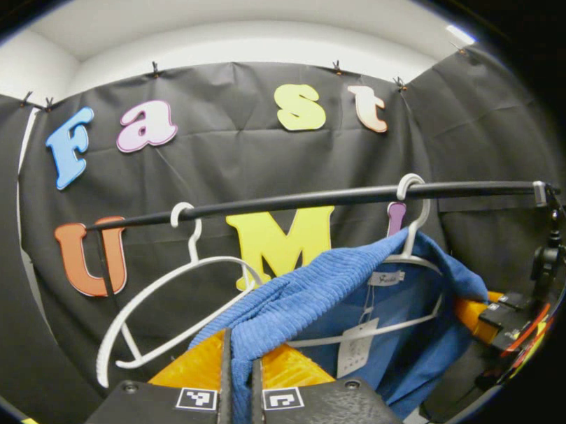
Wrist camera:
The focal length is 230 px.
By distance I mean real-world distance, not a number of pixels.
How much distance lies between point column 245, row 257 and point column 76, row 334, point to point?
78.8 centimetres
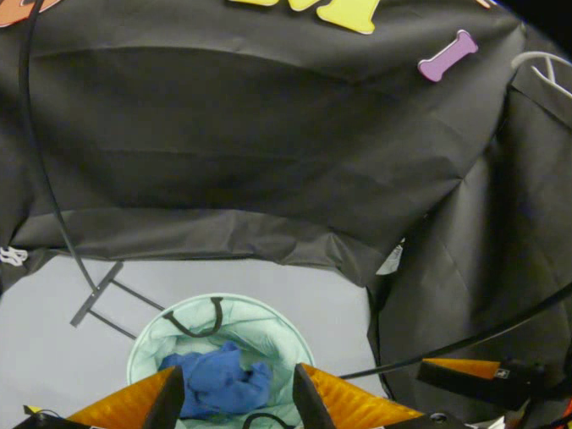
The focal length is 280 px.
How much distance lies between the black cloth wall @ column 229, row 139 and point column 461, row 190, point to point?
82.2 centimetres
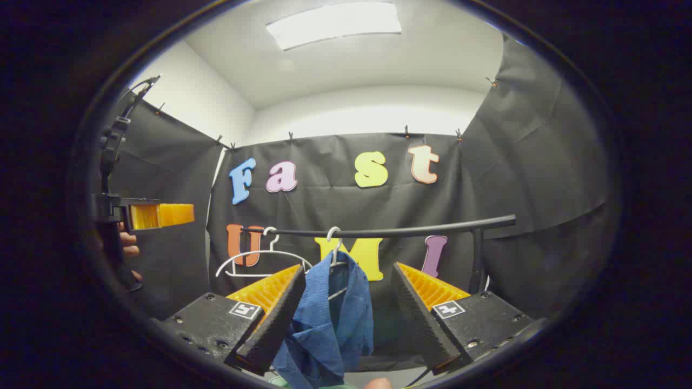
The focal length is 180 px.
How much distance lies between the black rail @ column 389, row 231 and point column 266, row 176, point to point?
98.6 centimetres
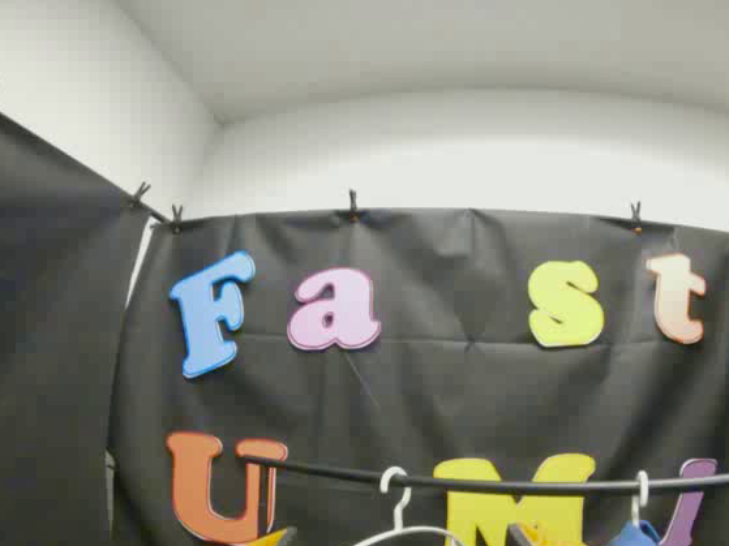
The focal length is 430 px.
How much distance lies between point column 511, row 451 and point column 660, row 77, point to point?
222.3 centimetres
